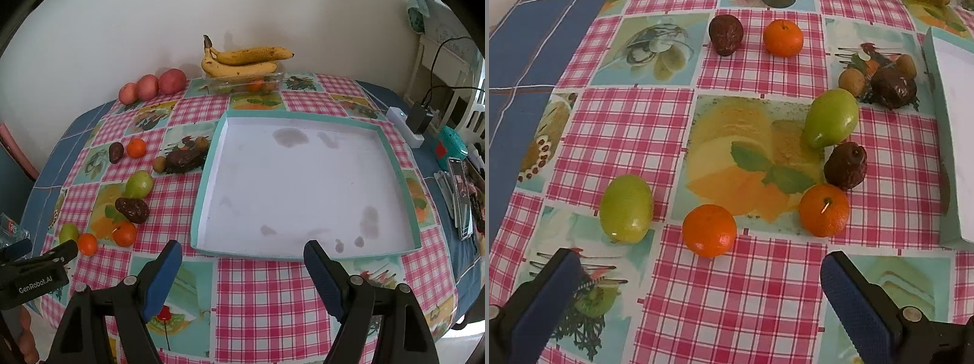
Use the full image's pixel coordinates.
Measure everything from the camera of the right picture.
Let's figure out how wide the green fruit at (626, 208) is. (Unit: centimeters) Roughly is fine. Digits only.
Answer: 4
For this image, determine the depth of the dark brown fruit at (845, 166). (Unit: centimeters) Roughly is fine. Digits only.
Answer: 17
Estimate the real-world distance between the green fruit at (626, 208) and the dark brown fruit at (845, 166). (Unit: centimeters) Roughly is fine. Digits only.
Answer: 15
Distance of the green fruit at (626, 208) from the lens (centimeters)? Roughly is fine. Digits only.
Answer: 19
